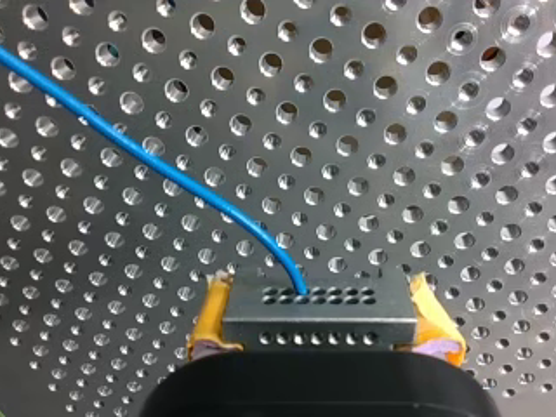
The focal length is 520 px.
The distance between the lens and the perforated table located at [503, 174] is 21.6 cm.
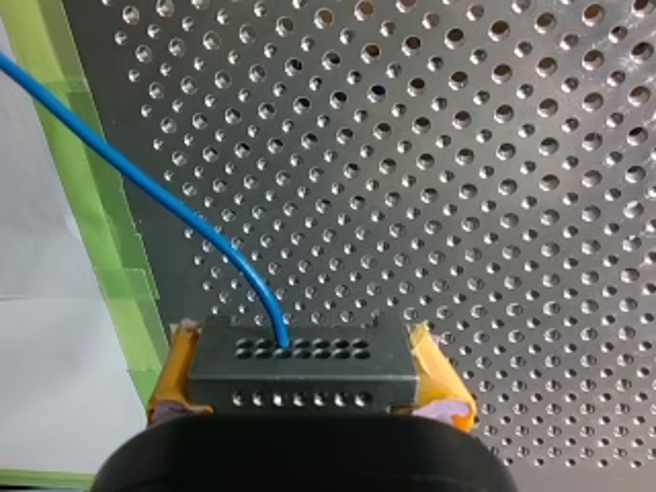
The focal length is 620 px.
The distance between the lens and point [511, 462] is 44.4 cm.
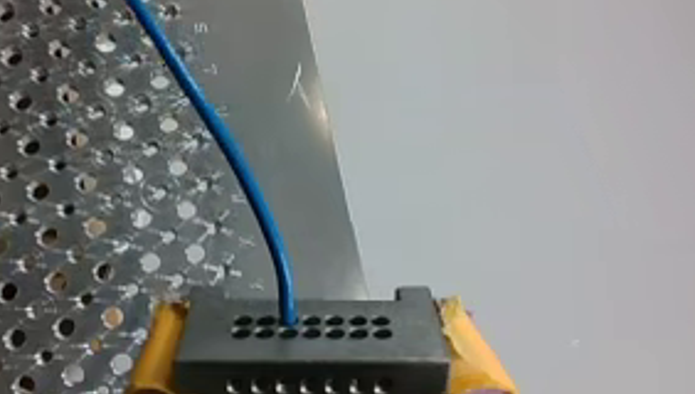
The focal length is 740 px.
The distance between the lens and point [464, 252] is 37.4 cm.
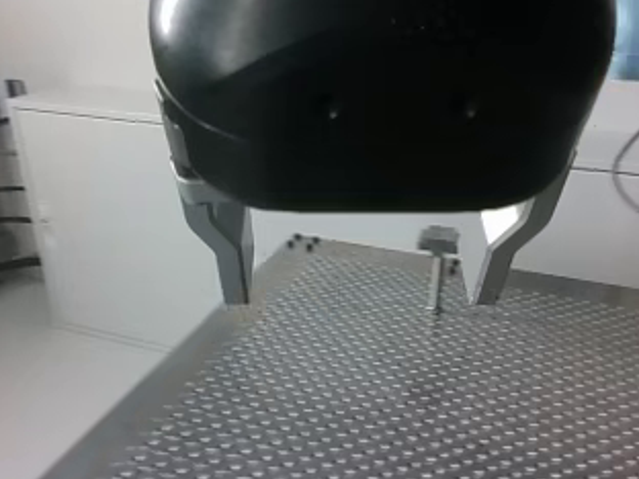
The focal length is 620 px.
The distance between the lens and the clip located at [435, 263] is 73.0 cm.
